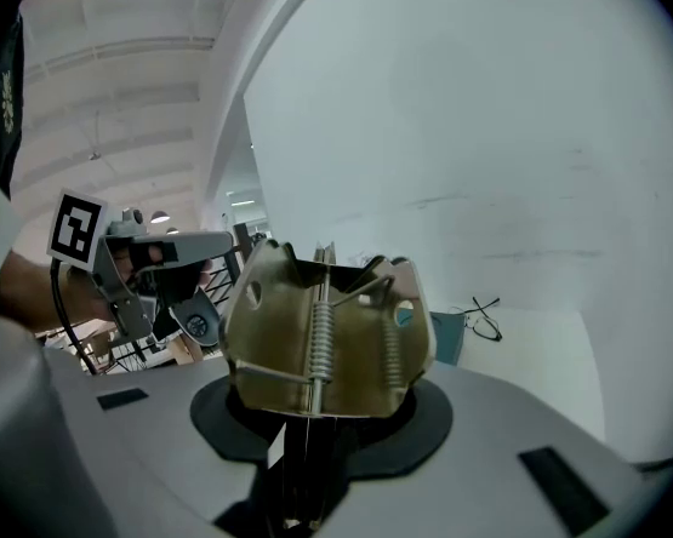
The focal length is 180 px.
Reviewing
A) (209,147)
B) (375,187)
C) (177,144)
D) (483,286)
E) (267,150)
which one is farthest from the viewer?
(177,144)

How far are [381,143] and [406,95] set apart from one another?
0.158 metres

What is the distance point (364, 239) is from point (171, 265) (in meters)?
0.597

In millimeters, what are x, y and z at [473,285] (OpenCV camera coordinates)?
(366, 48, 433)

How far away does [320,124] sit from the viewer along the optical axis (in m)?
0.601

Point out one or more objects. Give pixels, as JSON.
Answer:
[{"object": "brass-coloured metal spring clip", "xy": [329, 332]}]

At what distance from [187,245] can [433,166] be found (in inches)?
20.85

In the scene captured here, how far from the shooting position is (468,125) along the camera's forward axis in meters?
0.301

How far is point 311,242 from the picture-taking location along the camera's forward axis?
0.926 metres

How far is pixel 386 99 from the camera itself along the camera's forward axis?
40.1 cm

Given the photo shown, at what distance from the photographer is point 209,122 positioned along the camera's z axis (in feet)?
5.419

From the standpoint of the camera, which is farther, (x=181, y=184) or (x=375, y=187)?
(x=181, y=184)

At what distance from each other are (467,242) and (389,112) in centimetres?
42.2

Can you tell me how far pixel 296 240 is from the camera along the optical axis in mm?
1025

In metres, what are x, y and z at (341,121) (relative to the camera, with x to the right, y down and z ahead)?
(0.025, -0.520, 0.534)

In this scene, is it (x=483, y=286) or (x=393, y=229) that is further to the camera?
(x=393, y=229)

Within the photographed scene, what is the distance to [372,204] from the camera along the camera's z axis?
22.90 inches

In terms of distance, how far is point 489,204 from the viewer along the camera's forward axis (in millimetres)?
344
